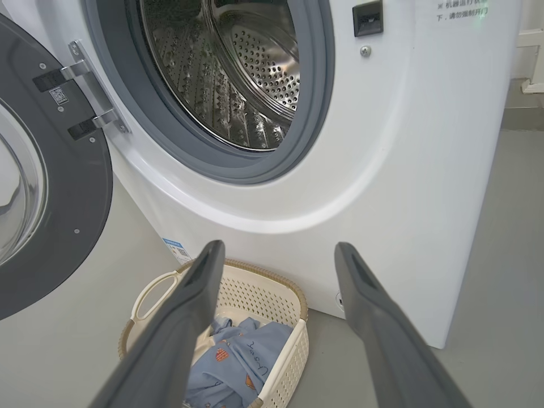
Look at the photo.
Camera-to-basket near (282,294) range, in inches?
Somewhere near 17.8 in.
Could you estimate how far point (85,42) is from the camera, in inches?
Approximately 13.9 in.
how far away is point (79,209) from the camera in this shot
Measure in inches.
I'd estimate 16.2 in.
